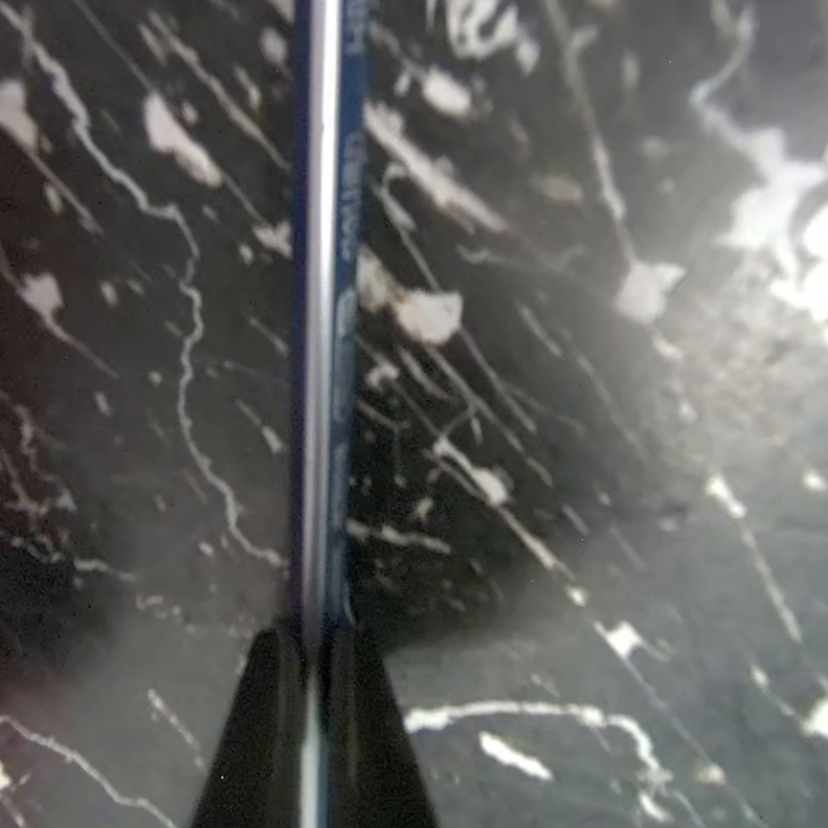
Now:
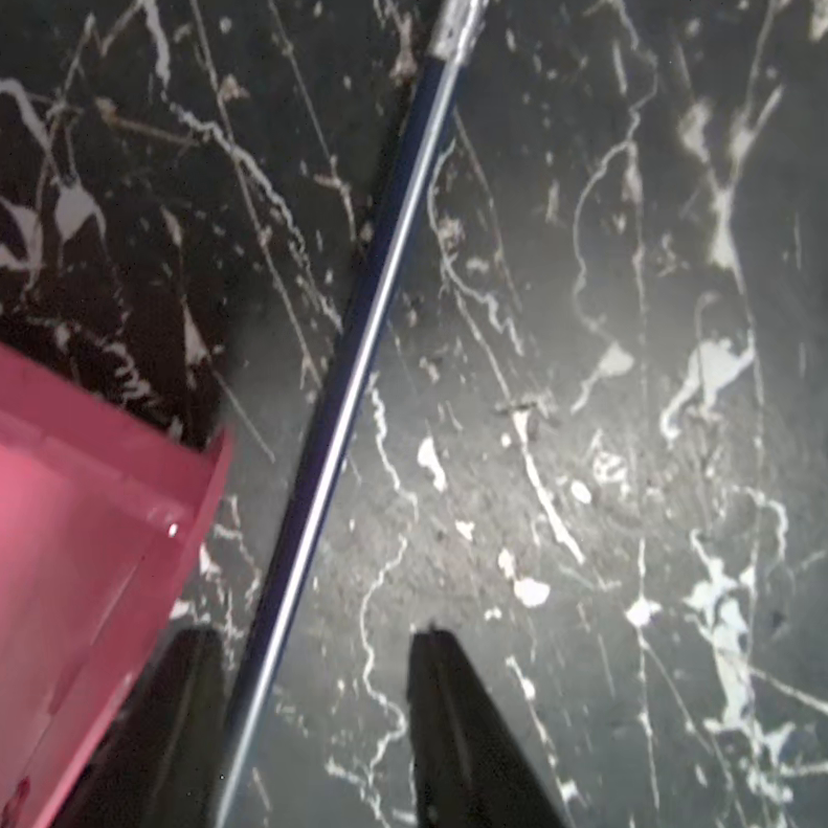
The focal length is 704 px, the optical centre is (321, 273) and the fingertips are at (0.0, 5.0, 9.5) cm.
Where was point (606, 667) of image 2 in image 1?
[614, 411]
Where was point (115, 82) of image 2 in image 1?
out of view
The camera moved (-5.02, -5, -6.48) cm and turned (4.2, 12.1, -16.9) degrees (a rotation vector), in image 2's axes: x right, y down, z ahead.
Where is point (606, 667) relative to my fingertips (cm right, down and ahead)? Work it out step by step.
In image 1: (614, 411)
Lens distortion: small
Corrected for the turn = (614, 411) rotated by (-4.2, -12.1, 16.9) degrees = (400, 511)
Parallax in x = 400 − 606 = -206 px
Pixels from centre = 400 − 321 = 79 px
Depth = (focal length × move right − pixels from centre × move ahead) / parallax = (704 × (-5.02) − 79 × (-6.48)) / (-206) = (-3534.08 − (-511.92)) / (-206) = -3022.16 / (-206) = 14.7 cm
Right of the camera ≈ 6.0 cm
Down from the camera ≈ 7.7 cm
Offset = (right, down, depth) − fingertips = (6.0, 7.7, 14.7) − (0.0, 5.0, 9.5) = (6.0, 2.7, 5.2) cm
Would closing now pinch that exact spot? no
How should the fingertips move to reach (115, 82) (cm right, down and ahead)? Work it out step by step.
In image 1: out of view, so can't triangulate
Depth ≈ 12.8 cm
Right of the camera ≈ -3.7 cm
Down from the camera ≈ -3.3 cm
Offset = (right, down, depth) − fingertips = (-3.7, -3.3, 12.8) − (0.0, 5.0, 9.5) = (-3.7, -8.3, 3.3) cm
Would closing now pinch that exact spot? no
